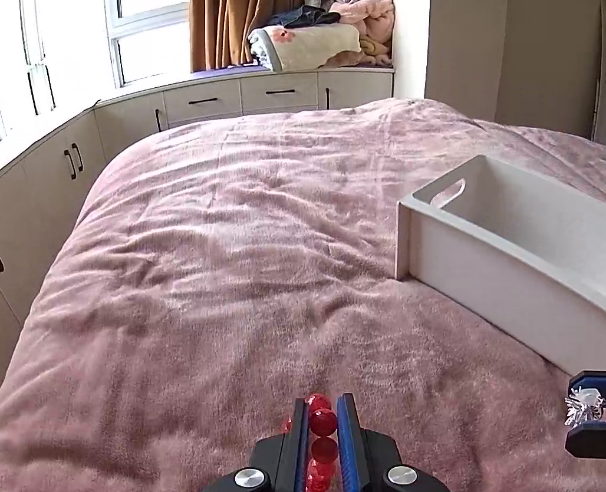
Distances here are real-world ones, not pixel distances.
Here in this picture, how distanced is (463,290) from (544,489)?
20.2 centimetres

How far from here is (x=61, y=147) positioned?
45.05 inches

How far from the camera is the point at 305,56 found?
4.947 ft

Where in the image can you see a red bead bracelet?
[322,422]

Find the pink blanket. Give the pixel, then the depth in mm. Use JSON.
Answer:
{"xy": [224, 264], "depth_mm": 383}

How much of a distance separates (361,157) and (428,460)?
50.9 cm

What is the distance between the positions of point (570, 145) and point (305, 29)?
119.1 cm

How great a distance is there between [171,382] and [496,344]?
28.6cm

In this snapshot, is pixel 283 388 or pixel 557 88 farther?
pixel 557 88

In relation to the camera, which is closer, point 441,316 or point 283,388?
point 283,388

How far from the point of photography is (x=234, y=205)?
0.494 m

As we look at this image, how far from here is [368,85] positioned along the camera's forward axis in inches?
64.66

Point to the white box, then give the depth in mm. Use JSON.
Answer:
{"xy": [519, 288], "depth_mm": 268}

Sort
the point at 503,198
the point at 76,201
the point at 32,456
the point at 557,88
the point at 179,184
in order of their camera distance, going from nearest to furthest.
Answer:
the point at 32,456 → the point at 503,198 → the point at 179,184 → the point at 76,201 → the point at 557,88

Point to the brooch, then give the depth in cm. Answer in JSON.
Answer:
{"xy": [584, 409], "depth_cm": 9.6}

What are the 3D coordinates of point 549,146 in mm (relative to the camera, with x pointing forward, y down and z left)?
(827, -318, -677)

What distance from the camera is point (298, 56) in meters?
1.498

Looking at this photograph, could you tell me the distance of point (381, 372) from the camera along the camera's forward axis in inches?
10.68

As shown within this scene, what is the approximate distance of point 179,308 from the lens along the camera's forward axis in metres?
0.329

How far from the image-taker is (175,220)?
0.464 meters

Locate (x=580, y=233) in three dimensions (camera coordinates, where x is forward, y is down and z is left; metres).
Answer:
(0.330, -0.033, -0.318)
